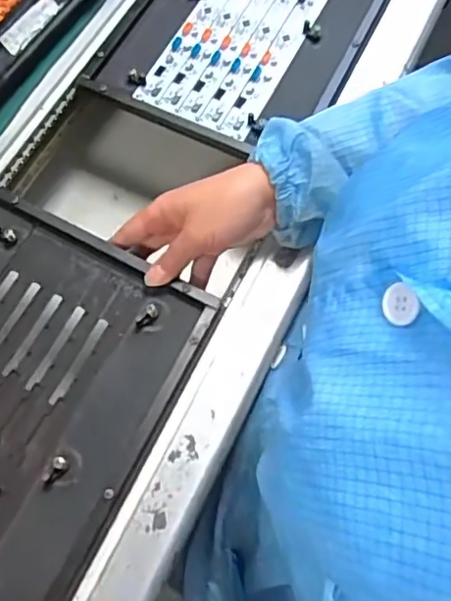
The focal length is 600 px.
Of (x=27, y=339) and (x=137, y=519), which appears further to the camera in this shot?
(x=27, y=339)

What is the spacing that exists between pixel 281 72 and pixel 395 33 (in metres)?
0.191

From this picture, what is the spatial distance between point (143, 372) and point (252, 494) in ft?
0.402

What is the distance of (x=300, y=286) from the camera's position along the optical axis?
1.606 feet

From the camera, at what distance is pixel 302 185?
17.77 inches

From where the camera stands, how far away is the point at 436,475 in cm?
24.6

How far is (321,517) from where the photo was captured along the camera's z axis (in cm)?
29.0

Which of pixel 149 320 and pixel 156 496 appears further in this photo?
pixel 149 320

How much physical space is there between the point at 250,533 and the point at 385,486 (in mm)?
249

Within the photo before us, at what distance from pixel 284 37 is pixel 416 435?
1.551 ft

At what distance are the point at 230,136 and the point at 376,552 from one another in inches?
15.36

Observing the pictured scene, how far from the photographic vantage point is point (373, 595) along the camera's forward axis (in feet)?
0.861

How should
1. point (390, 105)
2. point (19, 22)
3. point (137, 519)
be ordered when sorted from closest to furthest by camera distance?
point (137, 519) < point (390, 105) < point (19, 22)

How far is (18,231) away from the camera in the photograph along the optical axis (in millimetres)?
503

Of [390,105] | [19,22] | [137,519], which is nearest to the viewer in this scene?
[137,519]

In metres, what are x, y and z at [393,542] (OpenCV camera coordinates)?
(0.064, 0.092, 0.255)

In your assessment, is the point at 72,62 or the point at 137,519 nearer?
the point at 137,519

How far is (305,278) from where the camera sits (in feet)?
1.617

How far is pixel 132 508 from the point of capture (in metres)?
0.428

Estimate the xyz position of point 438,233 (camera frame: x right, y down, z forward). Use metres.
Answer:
(0.098, -0.032, 0.291)

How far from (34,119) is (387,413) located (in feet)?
1.435

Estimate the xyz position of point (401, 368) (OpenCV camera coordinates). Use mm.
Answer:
(75, 28, 277)

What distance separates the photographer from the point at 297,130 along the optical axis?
0.444 meters
